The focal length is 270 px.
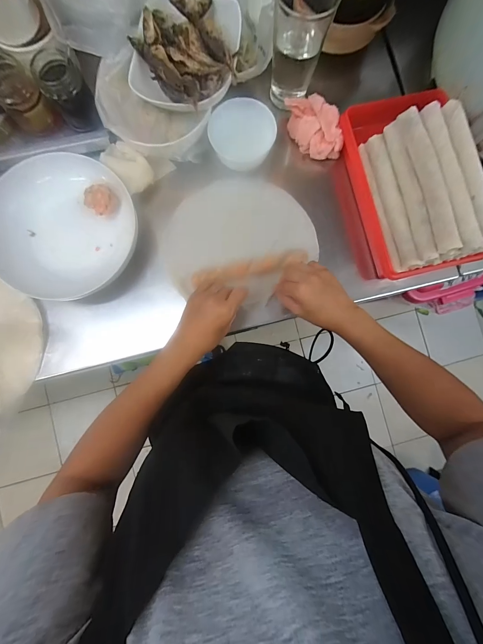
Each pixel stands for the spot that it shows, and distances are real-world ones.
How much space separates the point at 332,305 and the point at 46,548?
381mm

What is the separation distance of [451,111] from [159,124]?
414mm

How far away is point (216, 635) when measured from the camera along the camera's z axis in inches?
5.98

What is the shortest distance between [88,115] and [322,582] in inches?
26.25

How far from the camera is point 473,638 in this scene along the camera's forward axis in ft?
0.442

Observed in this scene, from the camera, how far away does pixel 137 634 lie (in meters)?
0.156

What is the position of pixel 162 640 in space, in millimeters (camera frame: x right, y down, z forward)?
(-44, 177, 149)

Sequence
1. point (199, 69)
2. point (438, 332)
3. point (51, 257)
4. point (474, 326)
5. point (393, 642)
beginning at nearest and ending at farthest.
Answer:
point (393, 642) < point (199, 69) < point (51, 257) < point (474, 326) < point (438, 332)

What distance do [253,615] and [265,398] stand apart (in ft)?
0.631

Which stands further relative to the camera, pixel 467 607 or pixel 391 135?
pixel 391 135

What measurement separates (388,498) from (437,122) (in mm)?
469

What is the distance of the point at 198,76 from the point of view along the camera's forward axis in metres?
0.378

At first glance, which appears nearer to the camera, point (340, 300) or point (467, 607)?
point (467, 607)

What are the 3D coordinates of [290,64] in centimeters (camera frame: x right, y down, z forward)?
(7.5, -39.1, 40.7)

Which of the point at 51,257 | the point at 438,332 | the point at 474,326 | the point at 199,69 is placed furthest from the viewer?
the point at 438,332

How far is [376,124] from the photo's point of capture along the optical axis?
1.338ft

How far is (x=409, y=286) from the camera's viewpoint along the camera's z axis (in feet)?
1.483

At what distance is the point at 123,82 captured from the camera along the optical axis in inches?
15.19

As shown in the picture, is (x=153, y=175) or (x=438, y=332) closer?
(x=153, y=175)

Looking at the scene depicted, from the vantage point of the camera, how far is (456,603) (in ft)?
0.480

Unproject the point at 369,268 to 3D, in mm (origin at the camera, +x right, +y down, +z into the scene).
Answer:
(223, -93, 468)

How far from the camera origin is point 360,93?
1.809 feet

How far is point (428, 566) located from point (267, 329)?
1088 mm
